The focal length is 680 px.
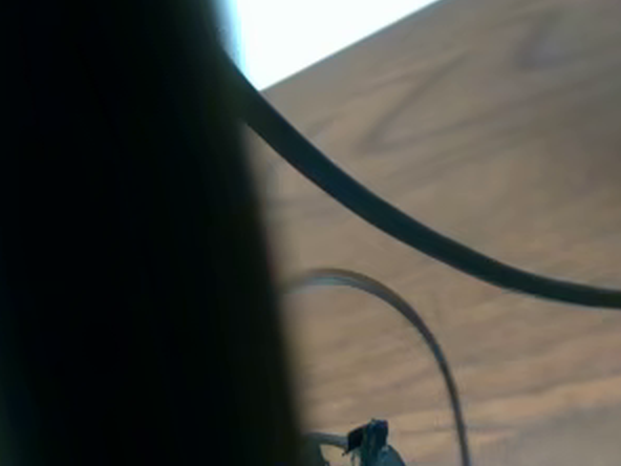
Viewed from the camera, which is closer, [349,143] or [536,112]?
[536,112]

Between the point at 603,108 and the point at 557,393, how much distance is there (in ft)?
0.654

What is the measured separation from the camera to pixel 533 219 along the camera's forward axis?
18.14 inches

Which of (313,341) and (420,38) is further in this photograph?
(420,38)

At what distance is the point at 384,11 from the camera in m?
0.573

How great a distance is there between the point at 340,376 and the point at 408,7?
0.309 metres

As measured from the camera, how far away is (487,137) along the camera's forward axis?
50.1cm

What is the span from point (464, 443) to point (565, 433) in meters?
0.063

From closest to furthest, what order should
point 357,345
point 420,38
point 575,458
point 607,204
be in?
point 575,458 < point 607,204 < point 357,345 < point 420,38

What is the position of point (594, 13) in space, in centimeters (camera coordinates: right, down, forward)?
(20.8, -16.0, 49.7)

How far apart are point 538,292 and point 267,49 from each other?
12.12 inches

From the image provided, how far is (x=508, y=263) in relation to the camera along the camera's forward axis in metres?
0.457

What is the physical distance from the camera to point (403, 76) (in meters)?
0.558

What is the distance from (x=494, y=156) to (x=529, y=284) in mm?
102

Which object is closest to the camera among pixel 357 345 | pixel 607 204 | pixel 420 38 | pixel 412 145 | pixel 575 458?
pixel 575 458

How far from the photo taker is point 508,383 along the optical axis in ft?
1.404

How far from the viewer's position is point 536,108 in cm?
49.1

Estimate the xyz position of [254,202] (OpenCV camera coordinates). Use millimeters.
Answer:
(-46, -25, 582)

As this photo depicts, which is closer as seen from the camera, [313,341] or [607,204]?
[607,204]

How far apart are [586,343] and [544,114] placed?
169 millimetres

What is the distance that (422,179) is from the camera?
1.685 feet

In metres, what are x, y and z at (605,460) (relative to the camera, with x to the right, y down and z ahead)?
(0.173, 0.133, 0.386)

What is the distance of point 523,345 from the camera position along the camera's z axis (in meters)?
0.433
